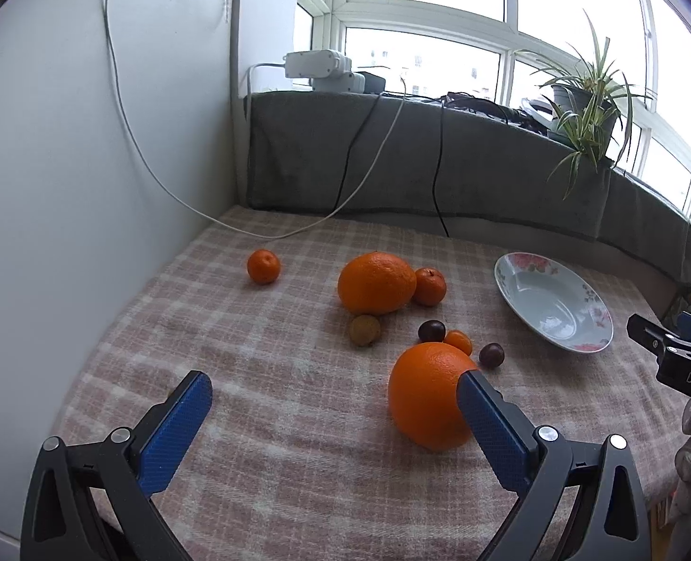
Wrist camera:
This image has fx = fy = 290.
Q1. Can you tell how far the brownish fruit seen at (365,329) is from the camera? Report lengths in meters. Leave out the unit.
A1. 0.246

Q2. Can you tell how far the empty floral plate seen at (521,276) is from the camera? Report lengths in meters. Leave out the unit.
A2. 0.331

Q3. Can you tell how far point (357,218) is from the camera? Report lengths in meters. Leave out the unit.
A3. 0.482

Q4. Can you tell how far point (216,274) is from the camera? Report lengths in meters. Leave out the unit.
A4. 0.318

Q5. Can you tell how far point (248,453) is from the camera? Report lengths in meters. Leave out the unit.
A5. 0.161

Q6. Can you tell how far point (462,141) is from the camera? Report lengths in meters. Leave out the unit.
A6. 0.381

